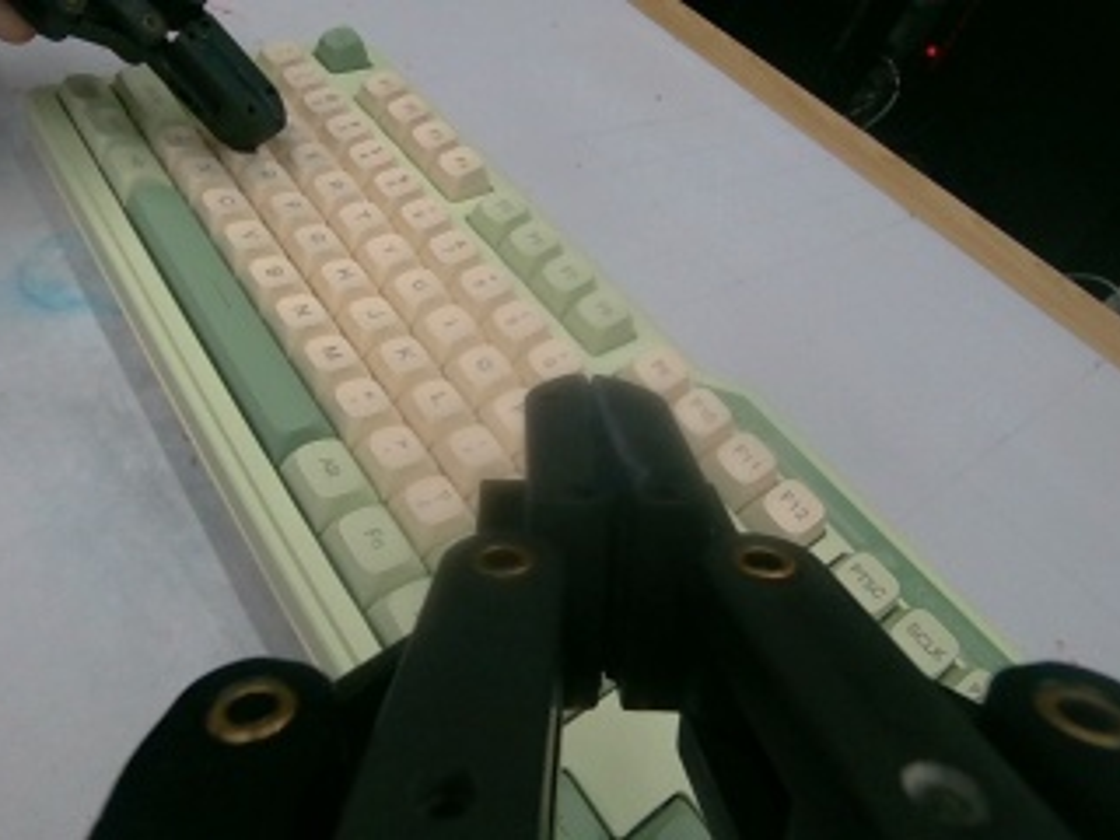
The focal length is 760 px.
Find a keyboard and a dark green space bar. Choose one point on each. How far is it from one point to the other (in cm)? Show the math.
Keyboard: pixel (355, 288), depth: about 23.7 cm
Dark green space bar: pixel (285, 414), depth: about 20.3 cm
Offset in the image plane: about 4.1 cm
Depth offset = 23.7 - 20.3 = 3.4 cm
Straight-line distance = sqrt(offset in the image plane^2 + depth offset^2) = sqrt(4.1^2 + 3.4^2) = 5.3 cm
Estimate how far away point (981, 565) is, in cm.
26.5
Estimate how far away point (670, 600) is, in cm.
8.1
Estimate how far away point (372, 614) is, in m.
0.178
